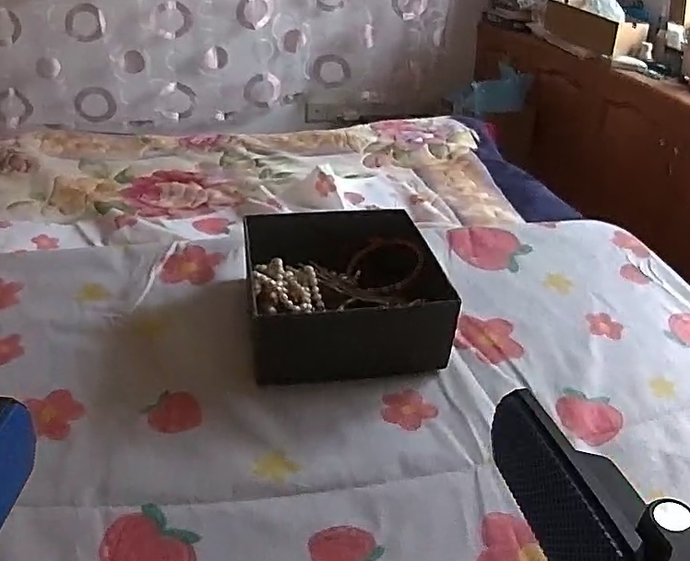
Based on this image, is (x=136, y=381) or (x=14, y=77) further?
(x=14, y=77)

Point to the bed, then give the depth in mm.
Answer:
(359, 535), 271 mm

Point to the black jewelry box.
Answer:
(351, 295)

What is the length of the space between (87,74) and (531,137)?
1701 millimetres

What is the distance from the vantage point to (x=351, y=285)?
417 millimetres

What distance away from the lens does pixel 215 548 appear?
0.255 meters

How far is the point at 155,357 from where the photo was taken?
367 millimetres

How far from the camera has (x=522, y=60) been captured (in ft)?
6.606

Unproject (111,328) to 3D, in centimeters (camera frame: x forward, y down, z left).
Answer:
(38.7, 3.7, 16.8)

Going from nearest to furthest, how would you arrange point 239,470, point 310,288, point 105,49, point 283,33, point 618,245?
point 239,470 < point 310,288 < point 618,245 < point 105,49 < point 283,33

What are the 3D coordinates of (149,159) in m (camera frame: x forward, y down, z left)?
(1.314, -0.297, 0.477)

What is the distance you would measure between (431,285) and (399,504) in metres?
0.157

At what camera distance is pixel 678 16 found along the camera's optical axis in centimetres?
166.3

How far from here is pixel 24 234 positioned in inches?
37.22

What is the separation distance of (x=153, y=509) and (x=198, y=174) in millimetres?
1093

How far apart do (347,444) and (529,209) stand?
1031 mm

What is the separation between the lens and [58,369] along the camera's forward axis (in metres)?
0.345

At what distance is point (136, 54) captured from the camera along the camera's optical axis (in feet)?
6.225

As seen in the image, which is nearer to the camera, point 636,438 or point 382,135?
point 636,438
